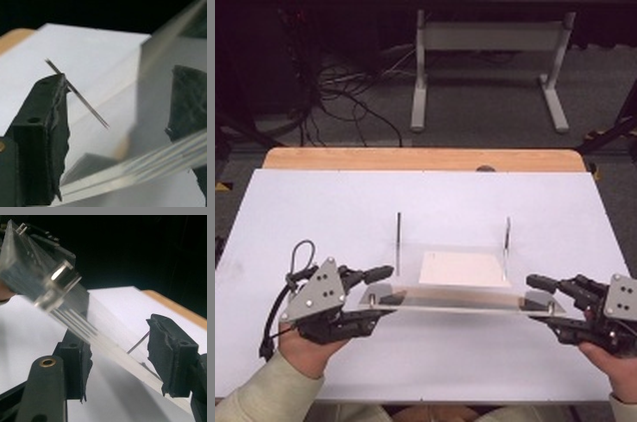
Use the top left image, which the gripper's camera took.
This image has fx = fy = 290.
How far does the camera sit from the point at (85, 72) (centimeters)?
Roughly 48.8 cm.
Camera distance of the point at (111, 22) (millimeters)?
It's 1089 mm away.
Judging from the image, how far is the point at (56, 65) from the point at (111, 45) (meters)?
That's roughly 0.119 m.
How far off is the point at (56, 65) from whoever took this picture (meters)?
Approximately 0.515 m.
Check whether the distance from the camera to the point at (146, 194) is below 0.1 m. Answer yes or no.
no
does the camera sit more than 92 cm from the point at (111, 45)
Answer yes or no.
no
